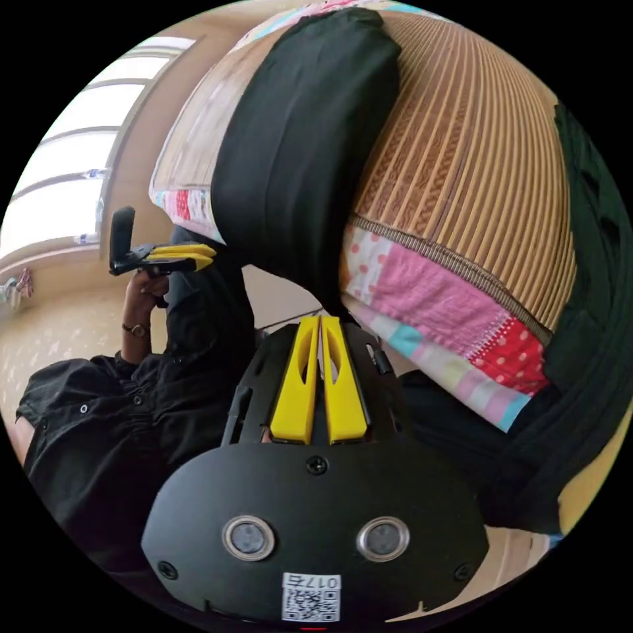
(1) am i right that point (186, 340) is further from camera than point (448, 229)
Solution: yes
(2) Estimate the camera's range to point (452, 206). Give it in cm. Tell me briefly.
Solution: About 11.9 cm from the camera.
(3) distance camera point (236, 211)
Give it in cm. Tell me briefly.
Solution: I'd estimate 23.9 cm.
(4) checking depth order, point (378, 194) or point (439, 240) nearer the camera? Tell me briefly.
Solution: Point (439, 240) sits closer.
(5) In this picture, how far from the camera is point (423, 228)? Give it in cm. Tell me briefly.
Solution: 14.0 cm, roughly.
(6) Point (186, 340) to point (448, 229), how far? Give it in cm. Tell me briefly.
Solution: It comes to 51.2 cm.
(7) How far apart, point to point, are point (236, 211) and point (452, 206)? Give it in cm. Tell me briefly.
Solution: About 28.3 cm apart.
(8) Compute the norm of the vector from point (439, 240) to point (423, 228). Give it in cm. Tell me briefly.
Solution: Somewhere around 1.8 cm.
